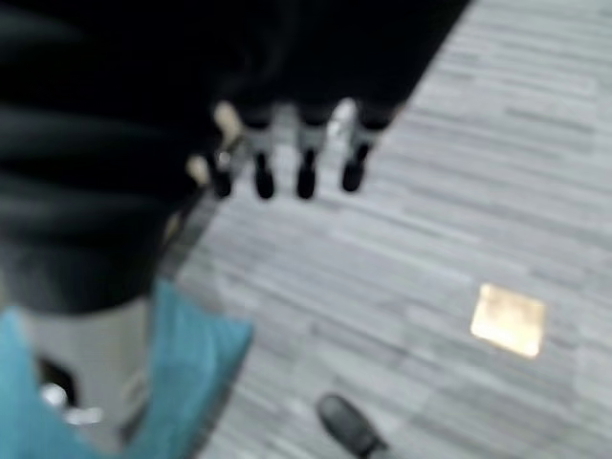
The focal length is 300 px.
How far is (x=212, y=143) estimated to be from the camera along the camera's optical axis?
69 mm

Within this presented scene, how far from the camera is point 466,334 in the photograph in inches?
24.01

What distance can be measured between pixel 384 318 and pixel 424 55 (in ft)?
2.029

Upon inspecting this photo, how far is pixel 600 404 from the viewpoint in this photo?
53.4 cm

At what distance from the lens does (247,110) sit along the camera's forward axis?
0.354 ft

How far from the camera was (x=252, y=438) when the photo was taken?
0.574 m

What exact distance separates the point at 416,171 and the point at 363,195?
6.10 inches

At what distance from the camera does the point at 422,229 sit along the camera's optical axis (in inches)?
28.34

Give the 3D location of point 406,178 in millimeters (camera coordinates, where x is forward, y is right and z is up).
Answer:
(787, 300, 171)

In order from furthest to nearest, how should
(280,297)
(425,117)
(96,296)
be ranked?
(425,117) > (280,297) > (96,296)

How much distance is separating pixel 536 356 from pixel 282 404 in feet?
1.634

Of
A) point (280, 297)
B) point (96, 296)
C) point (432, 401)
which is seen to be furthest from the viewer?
point (280, 297)

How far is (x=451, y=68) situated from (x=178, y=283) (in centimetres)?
102.1

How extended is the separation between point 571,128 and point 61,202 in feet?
3.683

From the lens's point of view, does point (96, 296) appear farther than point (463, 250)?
No

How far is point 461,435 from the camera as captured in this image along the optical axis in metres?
0.541

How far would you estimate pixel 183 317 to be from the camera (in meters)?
0.503

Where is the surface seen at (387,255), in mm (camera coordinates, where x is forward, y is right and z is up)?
(700, 223, -27)

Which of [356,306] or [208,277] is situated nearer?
[356,306]

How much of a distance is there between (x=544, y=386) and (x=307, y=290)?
18.83 inches

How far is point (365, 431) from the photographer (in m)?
0.515

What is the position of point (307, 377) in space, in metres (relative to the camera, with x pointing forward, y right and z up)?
(0.608, 0.032, -0.268)

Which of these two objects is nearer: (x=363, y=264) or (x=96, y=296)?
(x=96, y=296)
